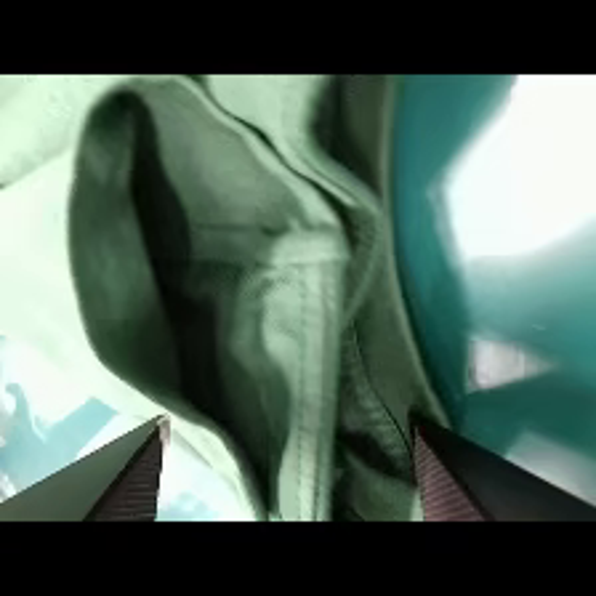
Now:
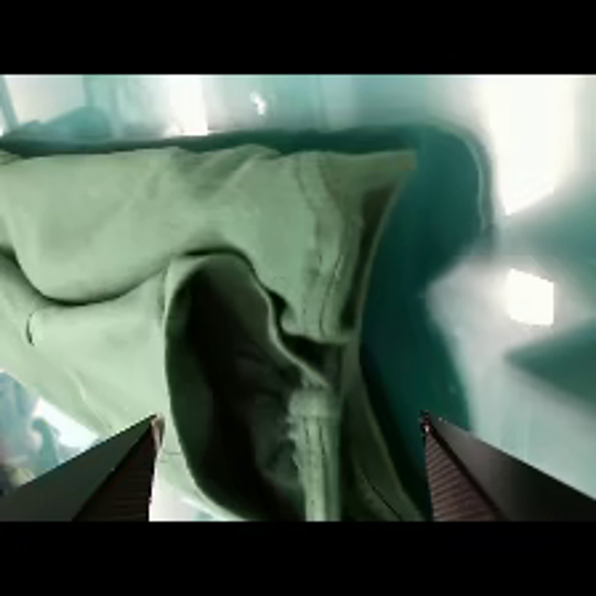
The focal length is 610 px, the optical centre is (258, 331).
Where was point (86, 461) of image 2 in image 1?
on the gripper
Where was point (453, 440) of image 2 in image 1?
on the gripper
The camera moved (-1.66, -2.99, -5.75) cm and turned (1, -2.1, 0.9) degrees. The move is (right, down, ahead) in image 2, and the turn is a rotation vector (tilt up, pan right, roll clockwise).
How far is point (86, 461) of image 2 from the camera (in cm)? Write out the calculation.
Same point in image 1: it moves with the camera, so can't triangulate
Depth: about 15.8 cm
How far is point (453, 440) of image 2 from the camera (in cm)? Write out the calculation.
Same point in image 1: it moves with the camera, so can't triangulate
Depth: about 17.0 cm
